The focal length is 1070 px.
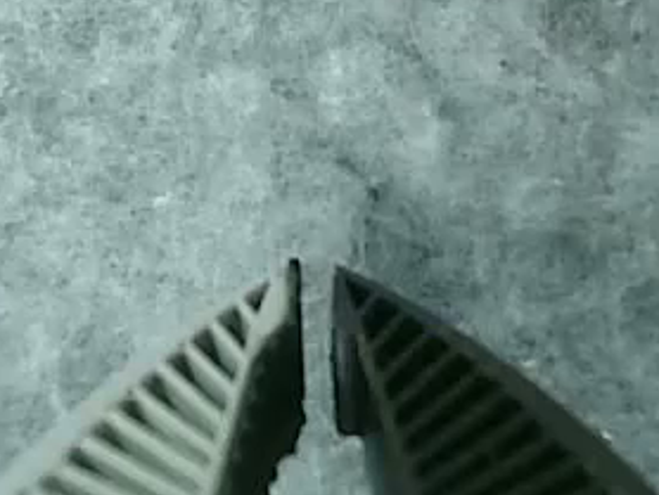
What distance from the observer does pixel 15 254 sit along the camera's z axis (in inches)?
5.95

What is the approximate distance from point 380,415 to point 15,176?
7.2 centimetres

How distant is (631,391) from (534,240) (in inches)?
0.93

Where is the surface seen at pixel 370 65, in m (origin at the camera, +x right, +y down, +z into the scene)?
(0.006, -0.026, 0.149)

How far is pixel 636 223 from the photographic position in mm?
142

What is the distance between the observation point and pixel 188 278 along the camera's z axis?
0.148 meters

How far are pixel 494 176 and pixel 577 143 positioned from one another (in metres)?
0.012

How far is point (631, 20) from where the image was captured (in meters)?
0.145

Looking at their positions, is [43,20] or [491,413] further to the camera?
[43,20]

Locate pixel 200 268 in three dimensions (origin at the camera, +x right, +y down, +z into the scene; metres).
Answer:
(-0.017, 0.003, 0.148)

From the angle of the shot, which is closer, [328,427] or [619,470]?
[619,470]

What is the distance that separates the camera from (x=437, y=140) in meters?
0.146

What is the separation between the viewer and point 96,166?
0.497 feet

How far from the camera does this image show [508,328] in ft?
0.467

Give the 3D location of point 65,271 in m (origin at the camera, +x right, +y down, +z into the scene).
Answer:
(-0.036, 0.003, 0.150)

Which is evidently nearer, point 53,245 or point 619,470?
point 619,470

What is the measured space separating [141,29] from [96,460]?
0.238ft

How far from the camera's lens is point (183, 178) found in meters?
0.150

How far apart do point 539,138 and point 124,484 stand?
0.075 m

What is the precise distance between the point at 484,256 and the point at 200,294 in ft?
0.127

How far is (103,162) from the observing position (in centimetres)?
15.2
